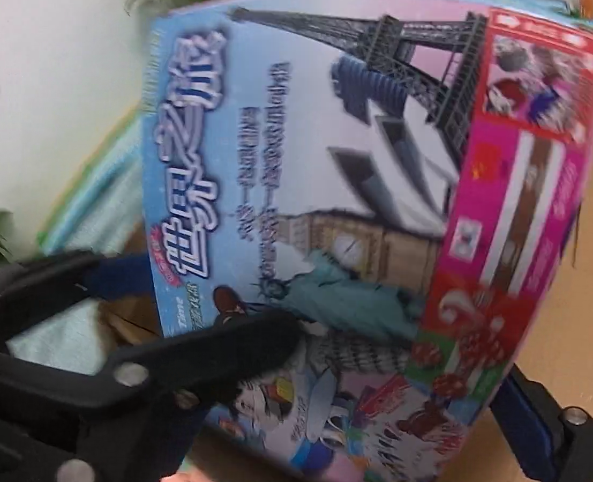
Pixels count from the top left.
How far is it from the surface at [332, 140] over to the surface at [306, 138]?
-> 0.7 cm.
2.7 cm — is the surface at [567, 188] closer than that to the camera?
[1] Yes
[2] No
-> 2
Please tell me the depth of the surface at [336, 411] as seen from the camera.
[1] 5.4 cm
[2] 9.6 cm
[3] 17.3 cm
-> 2
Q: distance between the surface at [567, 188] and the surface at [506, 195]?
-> 1.3 cm.
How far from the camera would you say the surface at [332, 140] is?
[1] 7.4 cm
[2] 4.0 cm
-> 1
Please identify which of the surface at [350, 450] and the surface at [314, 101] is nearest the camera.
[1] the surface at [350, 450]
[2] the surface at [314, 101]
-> 2
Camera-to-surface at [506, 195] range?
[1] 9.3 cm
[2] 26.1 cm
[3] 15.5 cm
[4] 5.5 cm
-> 4
